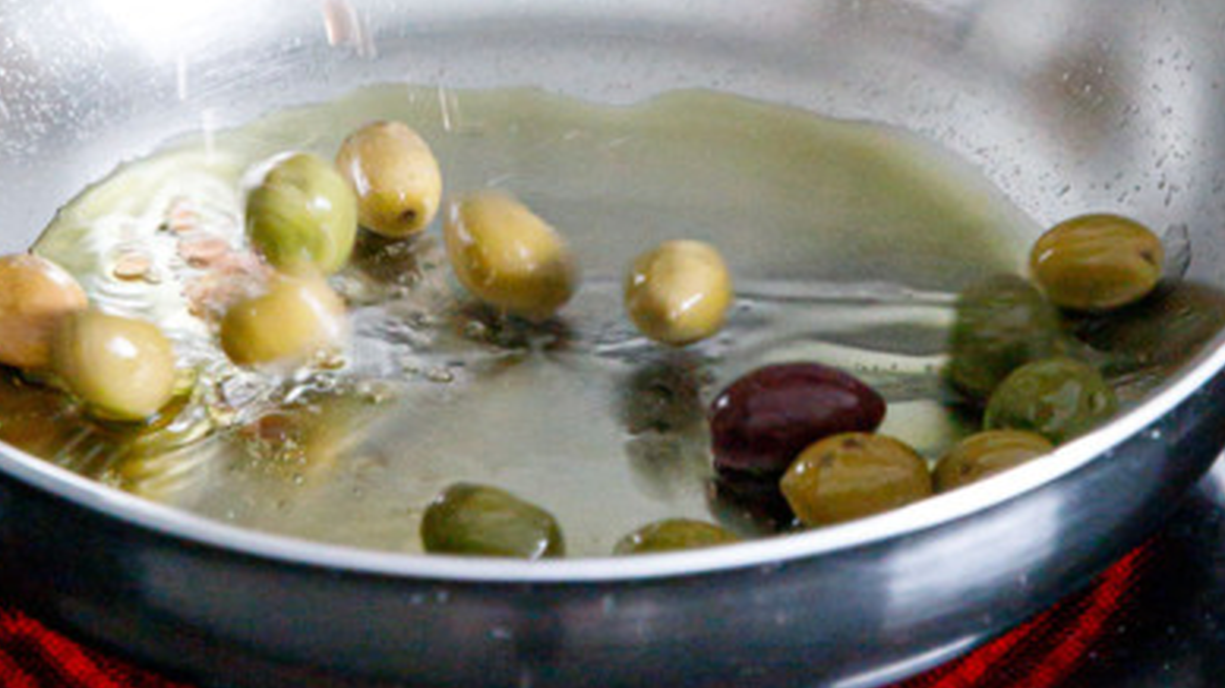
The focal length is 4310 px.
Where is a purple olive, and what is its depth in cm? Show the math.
Pixel: (784, 415)
Edge pixels: (711, 443), (869, 386)
Size in pixels = √((869 − 711)² + (443 − 386)²) = 168 px
Actual size ≈ 2.5 cm
Depth = focal length × actual size / size in pixels = 4310 × 2.5 / 168 = 64.1 cm
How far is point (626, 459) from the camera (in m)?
0.661
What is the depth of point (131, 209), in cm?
72.9
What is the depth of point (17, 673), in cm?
61.6
